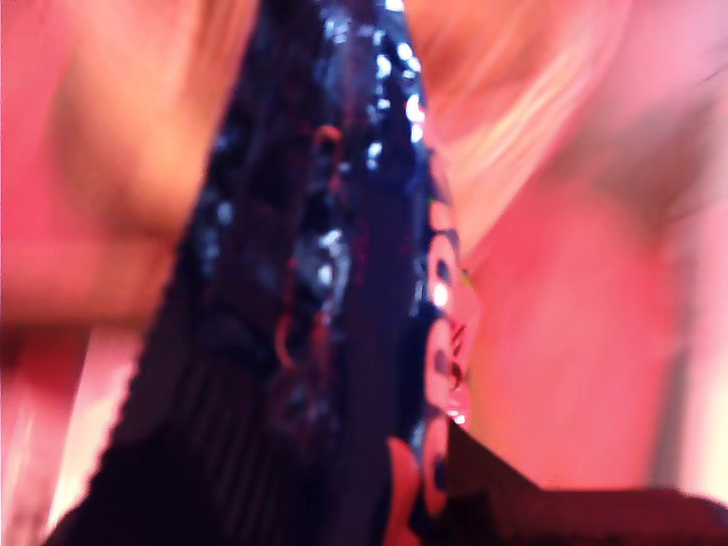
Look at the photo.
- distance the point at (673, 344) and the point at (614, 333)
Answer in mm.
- 41 mm
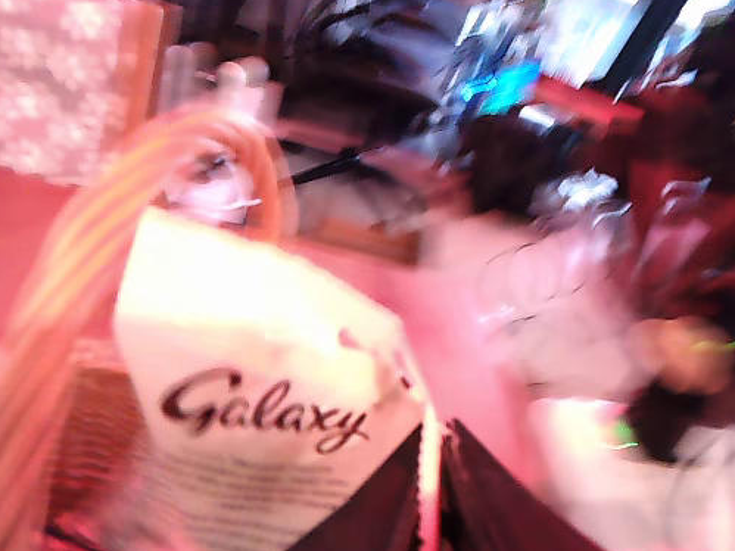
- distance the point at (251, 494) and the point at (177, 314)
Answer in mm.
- 38 mm
